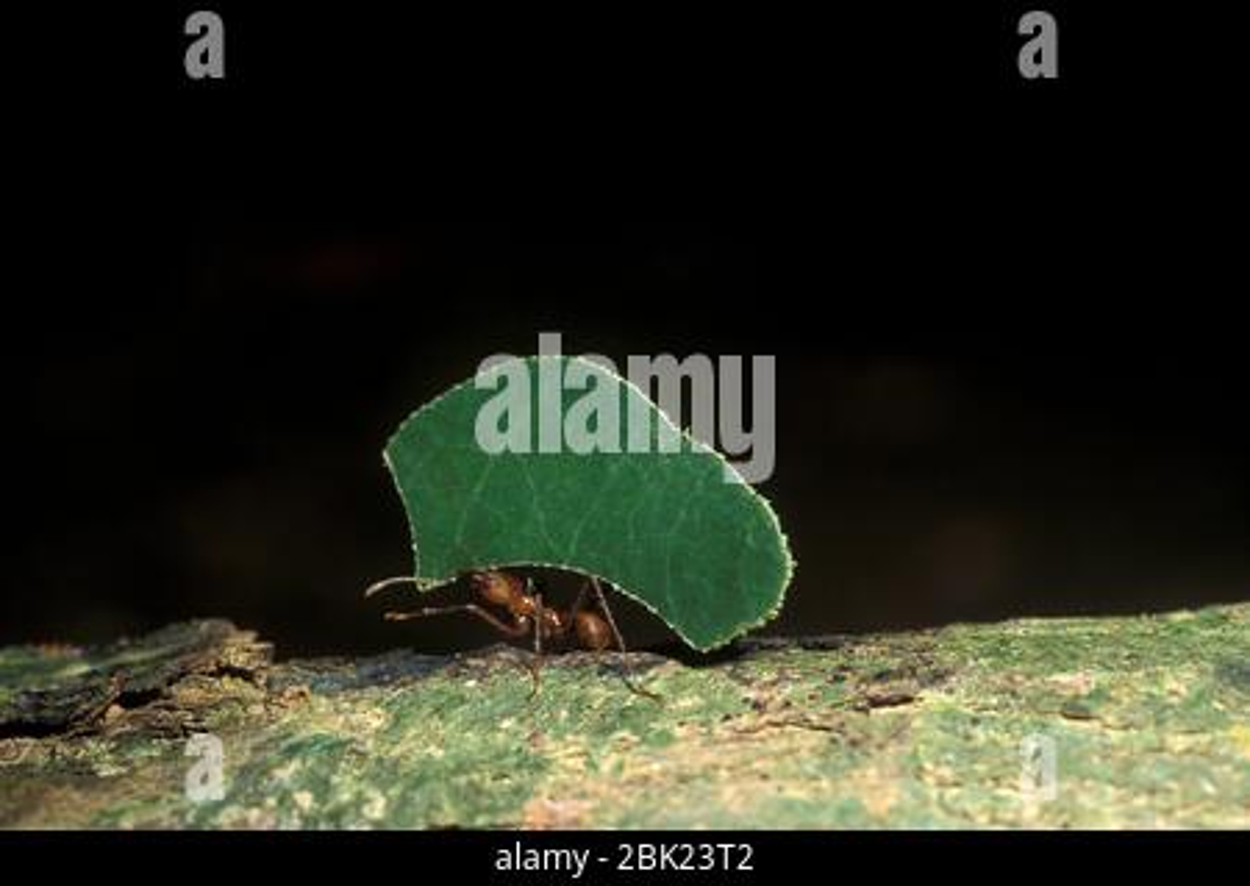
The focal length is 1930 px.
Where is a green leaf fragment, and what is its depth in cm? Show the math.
Location: (590, 498)
Endpoints: (401, 429), (790, 573)
Apparent size = √((790 - 401)² + (573 - 429)²) = 415 px
Actual size ≈ 1.6 cm
Depth = focal length × actual size / apparent size = 1930 × 1.6 / 415 = 7.4 cm
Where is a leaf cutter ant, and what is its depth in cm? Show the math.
Location: (529, 617)
Endpoints: (373, 584), (623, 640)
Apparent size = √((623 - 373)² + (640 - 584)²) = 256 px
Actual size ≈ 1.1 cm
Depth = focal length × actual size / apparent size = 1930 × 1.1 / 256 = 8.3 cm
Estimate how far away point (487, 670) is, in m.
0.073
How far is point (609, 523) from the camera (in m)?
0.073
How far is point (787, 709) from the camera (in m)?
0.069
